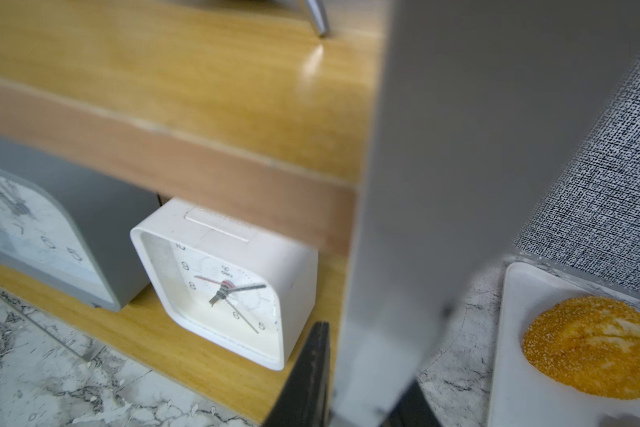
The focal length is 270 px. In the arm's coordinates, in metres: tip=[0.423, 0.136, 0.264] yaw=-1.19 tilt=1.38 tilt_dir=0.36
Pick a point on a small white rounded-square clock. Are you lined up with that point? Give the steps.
Small white rounded-square clock: pixel (228, 252)
Spot straight below the gripper: below the picture
Gap right in the picture ≈ -0.057 m
Gap up in the picture ≈ 0.033 m
Picture right, in the arm's axes = (cos(yaw), sin(yaw)) = (cos(-1.19), sin(-1.19)) = (0.372, -0.928)
Picture up, in the arm's axes = (-sin(yaw), cos(yaw)) = (0.928, 0.372)
Move = gap right * picture right + gap up * picture up = -0.057 * (0.372, -0.928) + 0.033 * (0.928, 0.372) = (0.009, 0.065) m
Goal = tip + move = (0.423, 0.136) + (0.009, 0.065) = (0.432, 0.201) m
Length of the move = sqrt(0.009^2 + 0.065^2) = 0.066 m
Lined up (within 0.02 m)? 0.066 >= 0.02, so no
